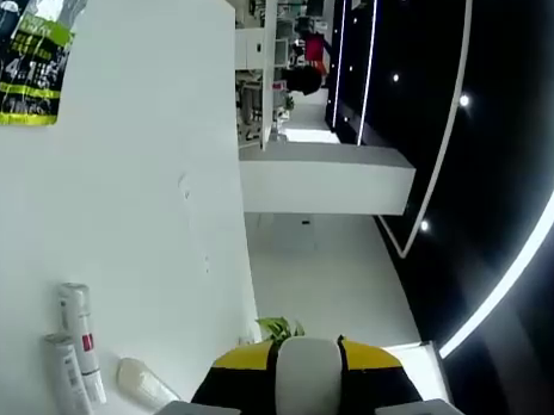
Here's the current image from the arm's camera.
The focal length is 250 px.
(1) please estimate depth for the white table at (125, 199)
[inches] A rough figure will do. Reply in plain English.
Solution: It's about 11 in away.
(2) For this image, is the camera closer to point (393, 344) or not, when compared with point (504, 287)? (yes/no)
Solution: no
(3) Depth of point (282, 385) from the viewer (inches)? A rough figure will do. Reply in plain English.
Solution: Approximately 3 in.
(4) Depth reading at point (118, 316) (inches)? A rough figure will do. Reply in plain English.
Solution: I'd say 10 in.
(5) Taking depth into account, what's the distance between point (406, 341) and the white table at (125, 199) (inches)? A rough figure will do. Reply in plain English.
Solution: 117 in
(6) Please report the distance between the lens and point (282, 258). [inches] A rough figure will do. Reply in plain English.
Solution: Point (282, 258) sits about 130 in away.
